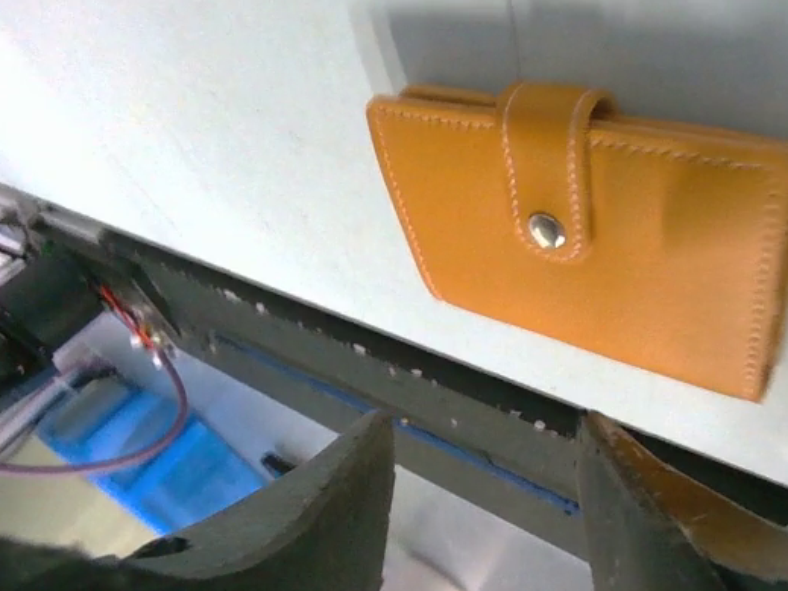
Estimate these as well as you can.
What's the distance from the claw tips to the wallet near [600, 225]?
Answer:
5 centimetres
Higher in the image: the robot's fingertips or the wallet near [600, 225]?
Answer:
the wallet near [600, 225]
